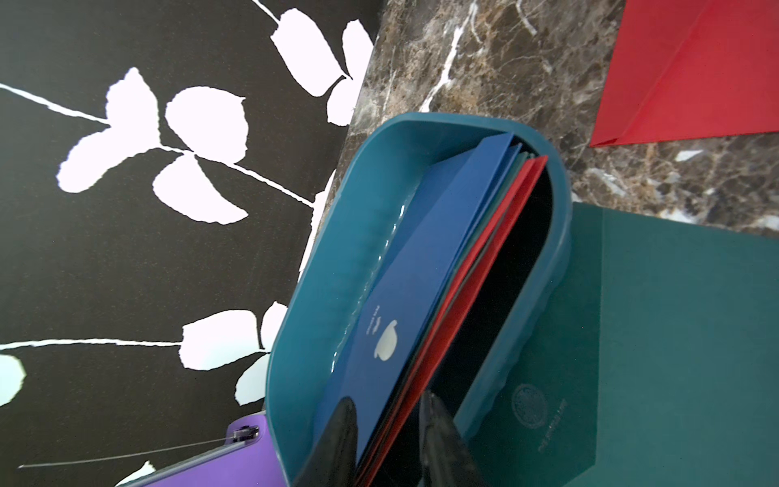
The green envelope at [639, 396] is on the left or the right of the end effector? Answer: right
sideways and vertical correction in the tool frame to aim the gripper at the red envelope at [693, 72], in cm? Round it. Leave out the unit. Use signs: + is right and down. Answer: [+16, -10]
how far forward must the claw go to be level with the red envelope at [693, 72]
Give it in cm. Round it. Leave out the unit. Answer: 10
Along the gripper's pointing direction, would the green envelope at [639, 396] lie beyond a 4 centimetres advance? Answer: no
